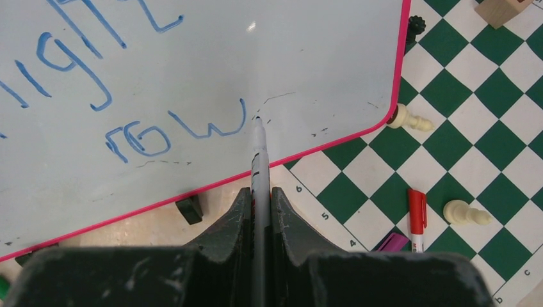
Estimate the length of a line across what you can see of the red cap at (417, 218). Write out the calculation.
Real size: about 4.1 cm
Endpoints: (416, 190), (418, 234)
Apparent size = sqrt((418 - 416)^2 + (234 - 190)^2) = 44 px
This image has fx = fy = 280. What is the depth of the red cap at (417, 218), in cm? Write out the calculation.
Distance from the camera = focal length * real size / apparent size = 280 * 4.1 / 44 = 26.1 cm
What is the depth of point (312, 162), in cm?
27.5
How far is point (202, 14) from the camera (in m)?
0.161
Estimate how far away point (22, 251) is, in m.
0.249
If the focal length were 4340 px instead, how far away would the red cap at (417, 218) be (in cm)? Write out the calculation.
Distance from the camera = focal length * real size / apparent size = 4340 * 4.1 / 44 = 404.4 cm
